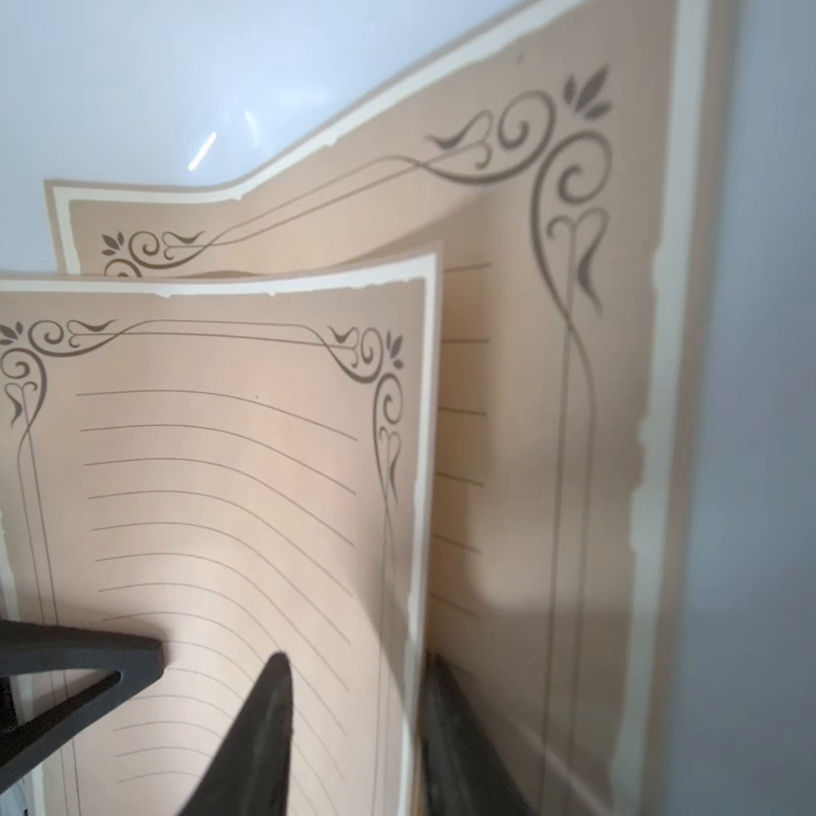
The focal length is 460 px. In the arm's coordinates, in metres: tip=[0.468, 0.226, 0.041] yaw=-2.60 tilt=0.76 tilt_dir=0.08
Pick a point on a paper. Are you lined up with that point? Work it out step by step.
Paper: pixel (201, 429)
Spot straight below the gripper: (400, 635)
Error right in the picture ≈ -0.084 m
Error up in the picture ≈ 0.035 m
Picture right, in the arm's axes = (cos(yaw), sin(yaw)) = (cos(-2.60), sin(-2.60)) = (-0.857, -0.516)
Picture up, in the arm's axes = (-sin(yaw), cos(yaw)) = (0.516, -0.857)
Move = error right × picture right + error up × picture up = -0.084 × (-0.857, -0.516) + 0.035 × (0.516, -0.857) = (0.090, 0.013) m
New position = tip + move = (0.468, 0.226) + (0.090, 0.013) = (0.558, 0.239) m
Length of the move = √(0.090² + 0.013²) = 0.091 m
Lined up (within 0.02 m)? 0.091 ≥ 0.02, so no
